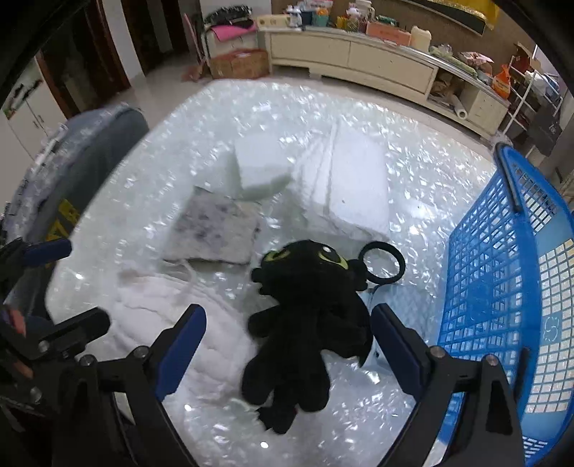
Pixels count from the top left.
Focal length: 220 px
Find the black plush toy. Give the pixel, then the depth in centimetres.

(312,323), 13 centimeters

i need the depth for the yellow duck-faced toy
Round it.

There isn't a yellow duck-faced toy in this view.

